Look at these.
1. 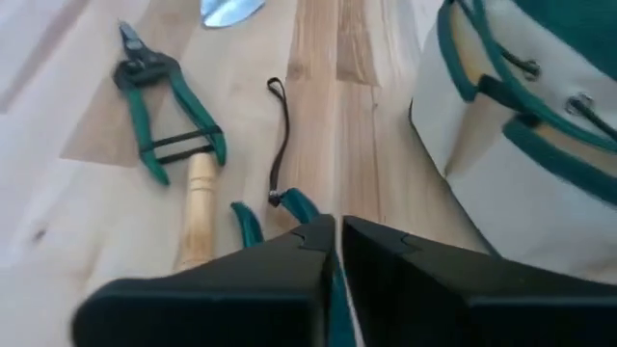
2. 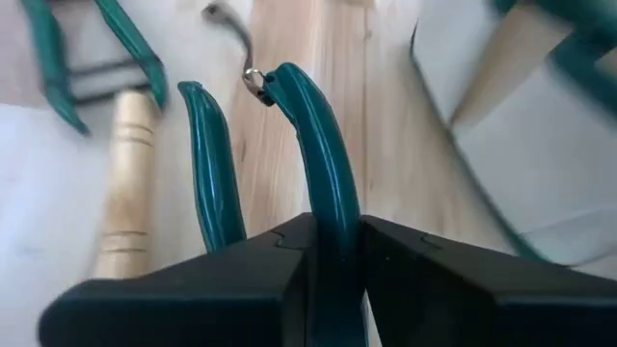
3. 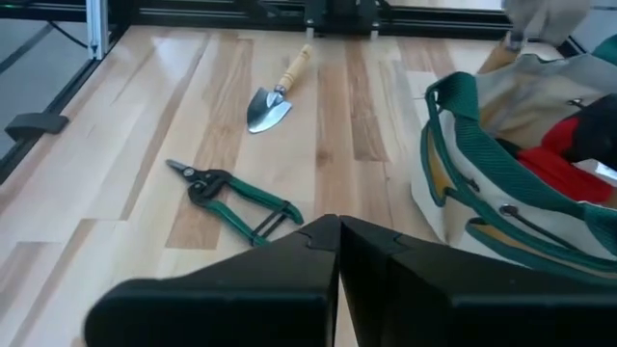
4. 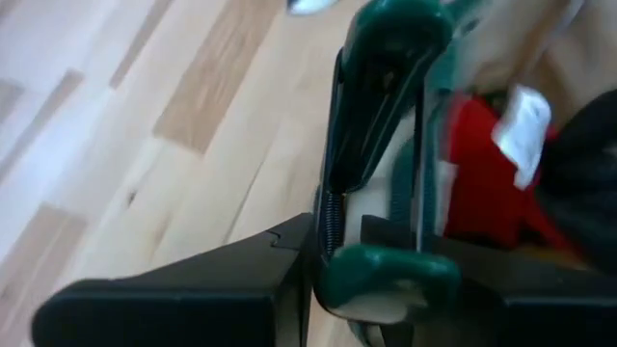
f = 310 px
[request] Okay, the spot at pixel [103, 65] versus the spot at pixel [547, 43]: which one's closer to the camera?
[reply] The spot at pixel [547, 43].
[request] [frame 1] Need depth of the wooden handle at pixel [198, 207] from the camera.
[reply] 18.5 cm.
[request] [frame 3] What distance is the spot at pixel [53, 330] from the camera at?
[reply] 23.5 cm.
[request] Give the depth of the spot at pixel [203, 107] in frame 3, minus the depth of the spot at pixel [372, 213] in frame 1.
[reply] 18.5 cm.
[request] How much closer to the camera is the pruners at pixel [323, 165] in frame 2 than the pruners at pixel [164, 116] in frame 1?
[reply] 12.6 cm.
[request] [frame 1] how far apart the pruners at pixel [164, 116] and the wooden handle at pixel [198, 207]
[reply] 8.2 cm.
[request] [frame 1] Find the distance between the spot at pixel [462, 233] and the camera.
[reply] 21.8 cm.
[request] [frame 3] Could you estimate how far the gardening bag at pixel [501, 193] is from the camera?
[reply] 18.7 cm.
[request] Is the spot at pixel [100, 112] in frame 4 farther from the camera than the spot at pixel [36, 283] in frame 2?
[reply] Yes.
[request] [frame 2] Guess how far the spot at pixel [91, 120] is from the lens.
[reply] 15.4 cm.
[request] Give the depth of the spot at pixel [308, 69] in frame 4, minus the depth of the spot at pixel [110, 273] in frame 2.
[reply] 13.6 cm.
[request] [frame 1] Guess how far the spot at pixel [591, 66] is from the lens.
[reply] 11.7 cm.
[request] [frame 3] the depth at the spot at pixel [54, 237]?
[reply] 28.2 cm.
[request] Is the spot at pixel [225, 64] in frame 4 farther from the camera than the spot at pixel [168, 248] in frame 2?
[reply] Yes.
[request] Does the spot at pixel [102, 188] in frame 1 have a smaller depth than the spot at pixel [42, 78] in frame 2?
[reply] No.
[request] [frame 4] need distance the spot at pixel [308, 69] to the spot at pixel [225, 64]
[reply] 7.0 cm.
